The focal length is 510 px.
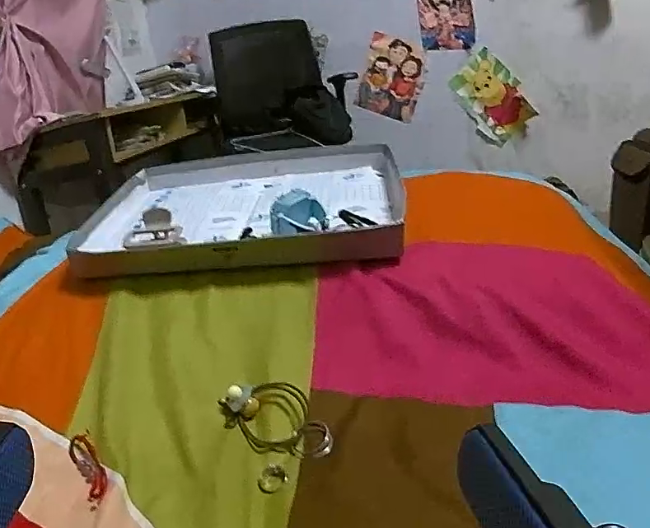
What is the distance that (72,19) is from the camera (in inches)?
60.22

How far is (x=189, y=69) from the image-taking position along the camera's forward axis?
6.983 feet

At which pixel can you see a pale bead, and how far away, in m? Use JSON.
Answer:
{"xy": [235, 393], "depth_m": 0.371}

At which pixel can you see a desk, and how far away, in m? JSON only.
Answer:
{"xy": [114, 139], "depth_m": 1.342}

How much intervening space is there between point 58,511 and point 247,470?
5.43 inches

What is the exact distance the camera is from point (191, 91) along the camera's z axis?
185.4cm

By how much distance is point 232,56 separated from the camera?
199.8 centimetres

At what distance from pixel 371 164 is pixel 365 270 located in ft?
0.782

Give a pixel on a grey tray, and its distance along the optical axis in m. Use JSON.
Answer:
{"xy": [238, 256], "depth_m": 0.455}

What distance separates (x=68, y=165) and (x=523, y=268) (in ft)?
4.129

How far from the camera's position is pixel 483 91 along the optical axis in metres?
2.107

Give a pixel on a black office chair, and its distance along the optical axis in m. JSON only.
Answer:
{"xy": [267, 81], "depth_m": 1.986}

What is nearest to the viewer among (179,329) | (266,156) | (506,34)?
(179,329)

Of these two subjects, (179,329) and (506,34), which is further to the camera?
(506,34)

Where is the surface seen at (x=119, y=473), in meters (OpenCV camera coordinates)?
(-0.144, 0.151, 0.320)

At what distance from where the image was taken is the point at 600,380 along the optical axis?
13.64 inches

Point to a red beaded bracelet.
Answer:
(90, 466)

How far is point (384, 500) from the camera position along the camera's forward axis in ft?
0.943

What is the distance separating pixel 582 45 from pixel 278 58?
54.54 inches

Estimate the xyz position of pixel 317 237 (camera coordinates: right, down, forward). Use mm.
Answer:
(-6, -23, 443)

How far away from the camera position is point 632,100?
196.8 cm

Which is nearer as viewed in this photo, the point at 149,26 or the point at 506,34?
the point at 506,34
